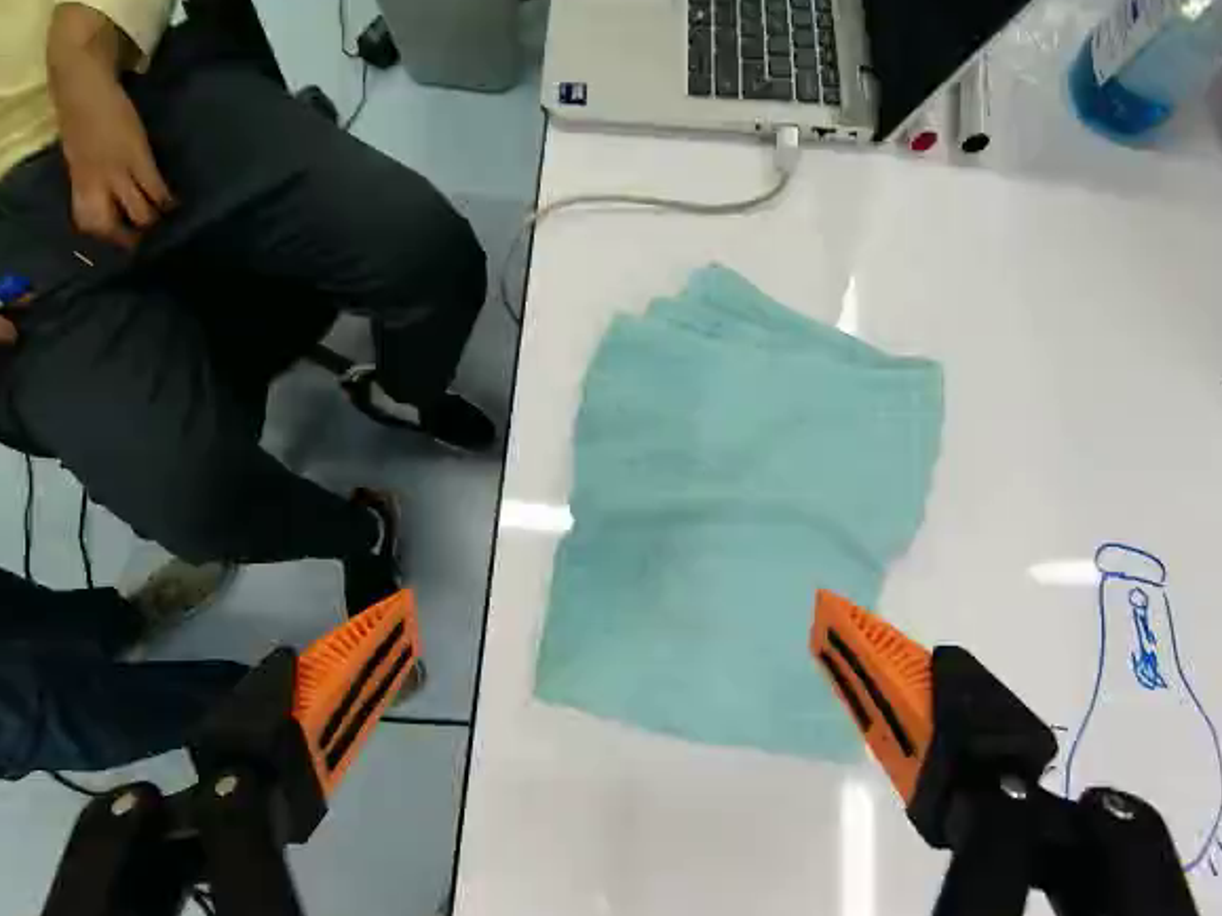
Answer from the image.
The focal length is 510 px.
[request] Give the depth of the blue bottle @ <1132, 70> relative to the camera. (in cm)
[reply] 31.4 cm
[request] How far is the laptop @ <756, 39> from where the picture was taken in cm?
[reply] 34.6 cm
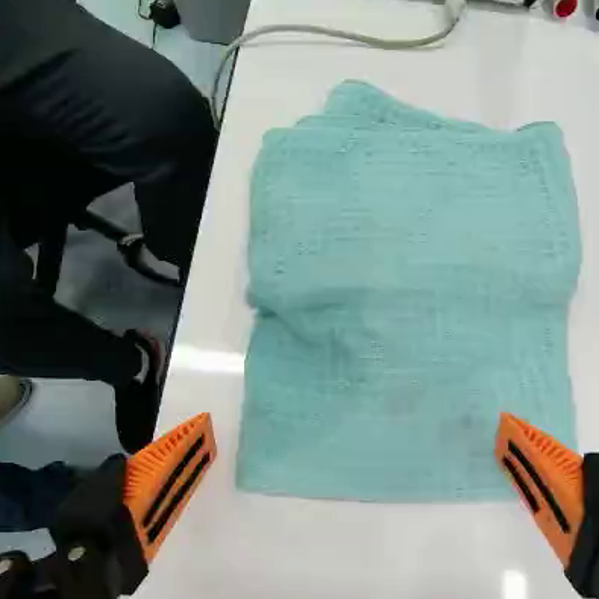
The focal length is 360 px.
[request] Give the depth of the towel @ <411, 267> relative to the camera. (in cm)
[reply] 19.4 cm
